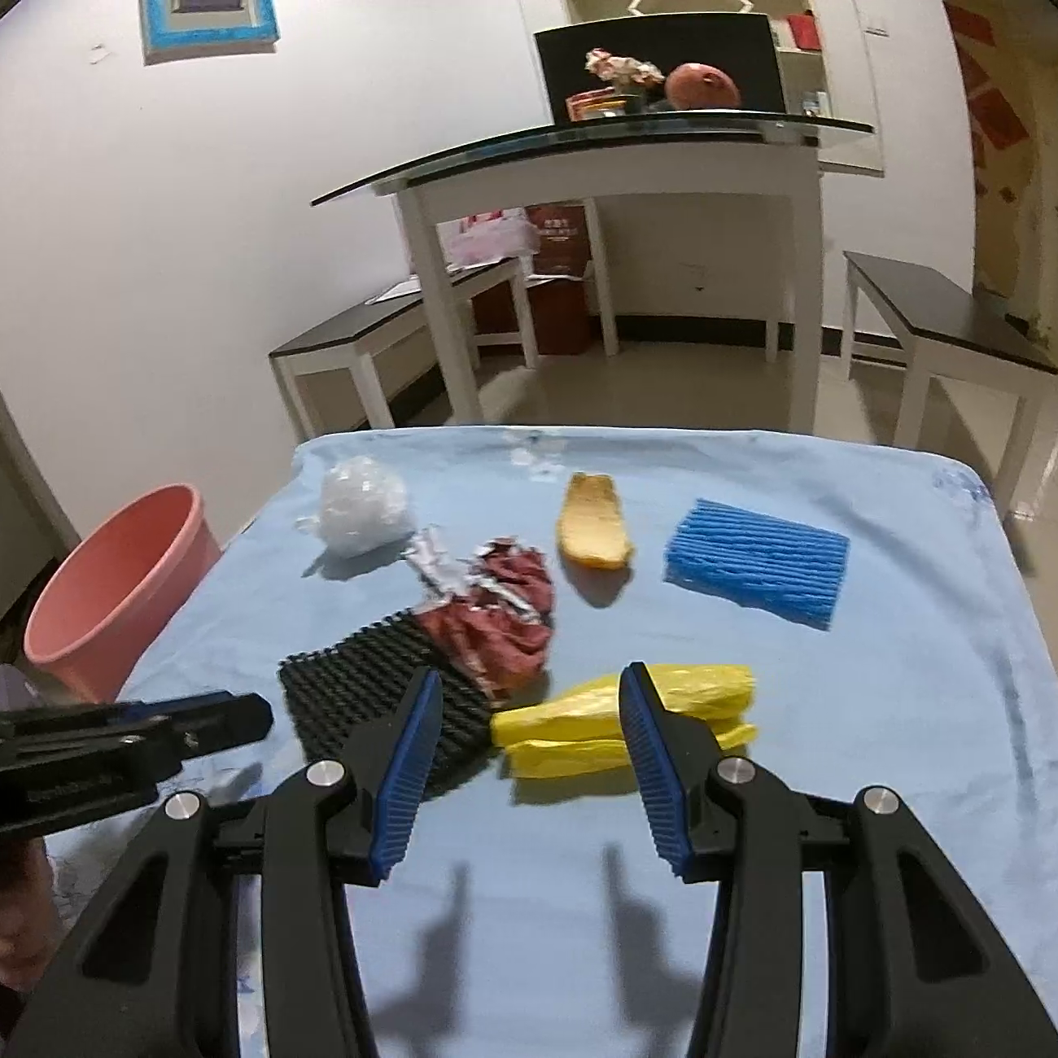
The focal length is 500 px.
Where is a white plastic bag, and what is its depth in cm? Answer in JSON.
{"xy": [363, 497], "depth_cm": 28.1}
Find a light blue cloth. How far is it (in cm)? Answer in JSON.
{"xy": [530, 927], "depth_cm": 13.4}
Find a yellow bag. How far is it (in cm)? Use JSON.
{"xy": [706, 692], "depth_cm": 16.7}
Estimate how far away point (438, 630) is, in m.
0.203
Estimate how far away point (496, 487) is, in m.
0.333
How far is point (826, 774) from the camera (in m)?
0.151
